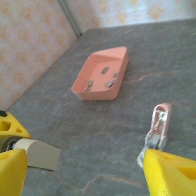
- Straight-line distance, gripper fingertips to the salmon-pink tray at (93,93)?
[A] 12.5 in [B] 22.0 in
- A
